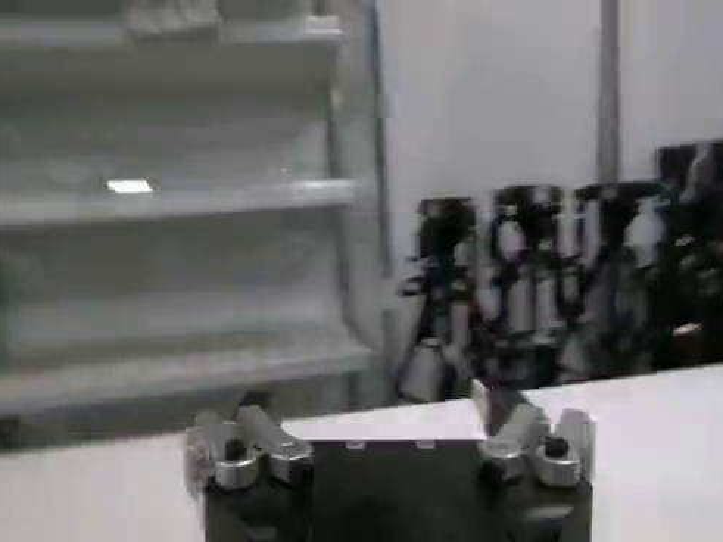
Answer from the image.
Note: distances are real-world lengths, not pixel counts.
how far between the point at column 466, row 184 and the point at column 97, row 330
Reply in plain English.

The distance of the point at column 466, row 184 from the point at column 97, row 330 is about 1.23 metres.

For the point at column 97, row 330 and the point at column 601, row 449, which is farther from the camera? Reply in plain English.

In terms of distance to the camera, between the point at column 97, row 330 and the point at column 601, row 449 the larger belongs to the point at column 97, row 330.

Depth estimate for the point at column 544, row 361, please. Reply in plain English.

The distance from the camera to the point at column 544, row 361 is 1.36 metres.

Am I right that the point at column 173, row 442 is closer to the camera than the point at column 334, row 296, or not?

yes

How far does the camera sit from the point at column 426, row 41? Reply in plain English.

The point at column 426, row 41 lies at roughly 1.60 metres from the camera.

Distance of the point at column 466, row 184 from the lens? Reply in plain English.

Seen from the camera, the point at column 466, row 184 lies at a depth of 1.69 metres.

